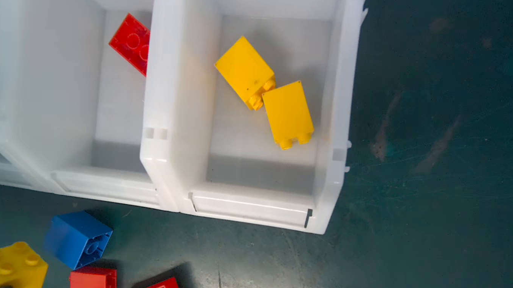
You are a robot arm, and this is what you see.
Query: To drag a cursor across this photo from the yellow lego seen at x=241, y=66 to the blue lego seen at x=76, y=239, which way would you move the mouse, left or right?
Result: Left.
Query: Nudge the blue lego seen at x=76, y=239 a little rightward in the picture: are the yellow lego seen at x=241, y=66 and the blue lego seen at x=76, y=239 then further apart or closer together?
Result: Closer together.
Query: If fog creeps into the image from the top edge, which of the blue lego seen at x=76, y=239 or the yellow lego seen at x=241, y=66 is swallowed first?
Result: The yellow lego.
